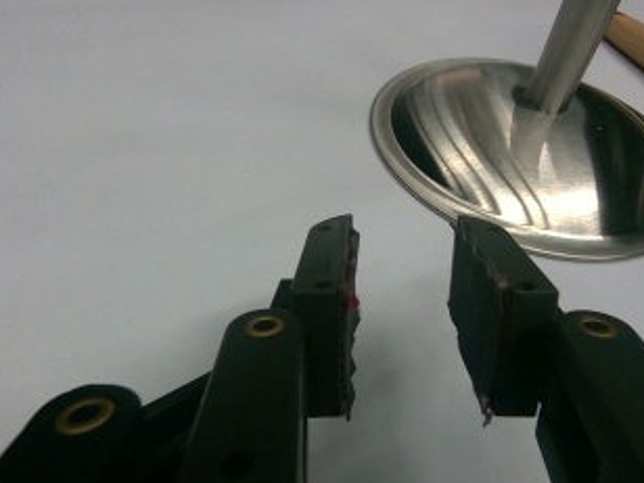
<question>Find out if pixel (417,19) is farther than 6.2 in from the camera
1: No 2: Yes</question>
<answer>2</answer>
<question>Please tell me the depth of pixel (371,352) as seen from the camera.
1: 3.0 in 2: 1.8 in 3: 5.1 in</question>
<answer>3</answer>
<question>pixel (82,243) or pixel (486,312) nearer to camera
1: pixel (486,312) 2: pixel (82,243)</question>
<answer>1</answer>
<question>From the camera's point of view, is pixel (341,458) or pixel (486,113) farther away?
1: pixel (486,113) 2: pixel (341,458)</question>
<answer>1</answer>
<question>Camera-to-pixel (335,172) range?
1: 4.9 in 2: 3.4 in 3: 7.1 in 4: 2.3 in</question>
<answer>3</answer>
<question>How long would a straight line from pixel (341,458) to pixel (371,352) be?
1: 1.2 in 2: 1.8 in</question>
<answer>1</answer>
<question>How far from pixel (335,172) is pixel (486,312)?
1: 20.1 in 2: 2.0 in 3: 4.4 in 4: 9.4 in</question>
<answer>3</answer>
